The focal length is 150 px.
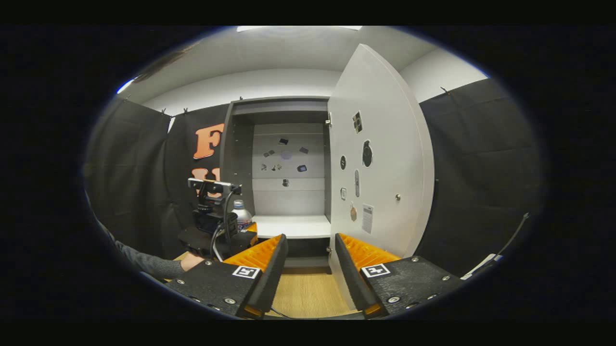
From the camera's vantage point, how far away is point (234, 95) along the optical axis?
88.0 centimetres

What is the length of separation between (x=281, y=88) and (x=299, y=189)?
3.248ft

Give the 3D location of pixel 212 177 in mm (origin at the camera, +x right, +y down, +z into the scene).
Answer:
(-706, -59, 901)

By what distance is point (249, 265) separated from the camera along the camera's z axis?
0.274 feet

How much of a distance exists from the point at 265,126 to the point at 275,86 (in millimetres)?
666

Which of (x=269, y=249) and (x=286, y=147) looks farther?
(x=286, y=147)

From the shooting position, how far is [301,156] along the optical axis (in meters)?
0.749

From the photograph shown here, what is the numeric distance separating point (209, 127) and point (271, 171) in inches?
28.98

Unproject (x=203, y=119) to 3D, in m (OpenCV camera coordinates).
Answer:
(-0.844, -0.593, 0.800)

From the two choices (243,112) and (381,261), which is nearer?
(381,261)

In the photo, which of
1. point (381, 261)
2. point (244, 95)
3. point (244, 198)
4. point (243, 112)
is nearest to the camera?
point (381, 261)

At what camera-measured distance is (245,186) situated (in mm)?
644

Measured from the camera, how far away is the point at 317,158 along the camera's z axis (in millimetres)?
764

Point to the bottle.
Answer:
[240, 218]

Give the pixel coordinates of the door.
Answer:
[385, 158]

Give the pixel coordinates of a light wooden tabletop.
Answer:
(308, 293)

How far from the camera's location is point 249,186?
27.13 inches

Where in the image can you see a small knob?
[398, 197]

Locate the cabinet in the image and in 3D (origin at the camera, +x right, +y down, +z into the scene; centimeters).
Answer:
[288, 158], at (-10.0, -15.1, 74.2)

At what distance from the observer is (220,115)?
859 millimetres

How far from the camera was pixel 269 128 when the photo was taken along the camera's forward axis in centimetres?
70.2

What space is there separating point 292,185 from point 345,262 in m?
0.679
